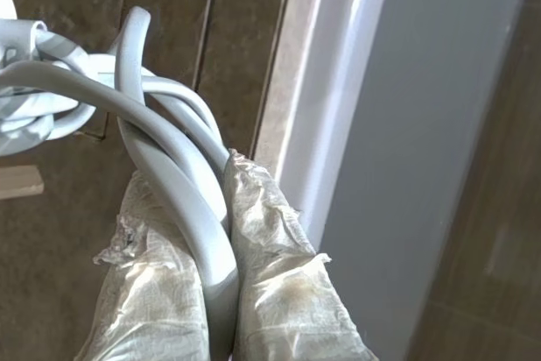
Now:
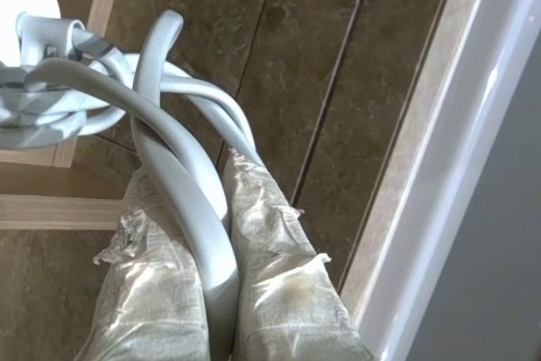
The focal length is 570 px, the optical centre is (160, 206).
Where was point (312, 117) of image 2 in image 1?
[191, 59]
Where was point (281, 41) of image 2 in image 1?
out of view
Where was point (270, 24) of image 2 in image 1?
out of view
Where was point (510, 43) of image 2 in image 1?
out of view
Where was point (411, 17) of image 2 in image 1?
out of view
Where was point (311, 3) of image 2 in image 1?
out of view
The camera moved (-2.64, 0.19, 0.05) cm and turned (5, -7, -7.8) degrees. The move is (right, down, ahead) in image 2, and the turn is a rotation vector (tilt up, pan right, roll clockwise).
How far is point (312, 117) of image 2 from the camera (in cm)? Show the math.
Match in image 1: (191, 59)
Lens distortion: small
With the camera's turn undone = (191, 59) rotated by (-5, 7, 7.8) degrees = (277, 119)
Shift in x = 277 - 312 = -35 px
Pixels from centre = 277 - 160 = 117 px
Depth = (focal length · move right - pixels from centre · move ahead) / shift = (570 · (-2.64) - 117 · 0.05) / (-35) = (-1504.8 - 5.85) / (-35) = -1510.65 / (-35) = 43.2 cm
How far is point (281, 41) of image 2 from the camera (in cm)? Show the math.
Match in image 1: out of view, so can't triangulate
Estimated depth ≈ 46.1 cm
